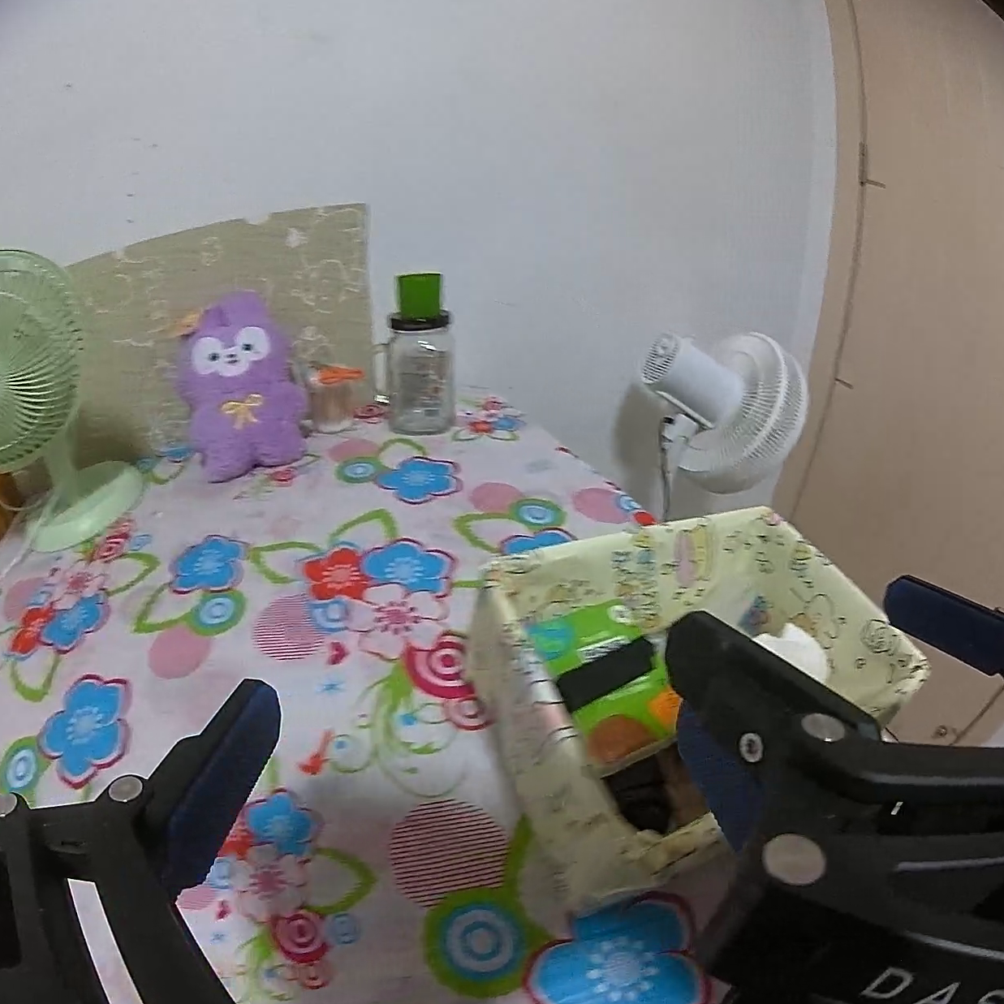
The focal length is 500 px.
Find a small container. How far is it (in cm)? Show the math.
Location: (422, 385)
Edges: (387, 355), (453, 353)
Apparent span = sqrt((453 - 387)^2 + (355 - 353)^2) = 66 px
Actual span ≈ 7.4 cm
Distance = focal length * actual span / apparent span = 500 * 7.4 / 66 = 56.1 cm
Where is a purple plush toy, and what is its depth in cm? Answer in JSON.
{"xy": [237, 389], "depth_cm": 47.0}
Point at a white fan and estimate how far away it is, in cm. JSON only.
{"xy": [738, 396], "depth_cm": 68.6}
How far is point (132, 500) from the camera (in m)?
0.464
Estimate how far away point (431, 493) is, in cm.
47.0
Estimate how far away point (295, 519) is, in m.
0.435
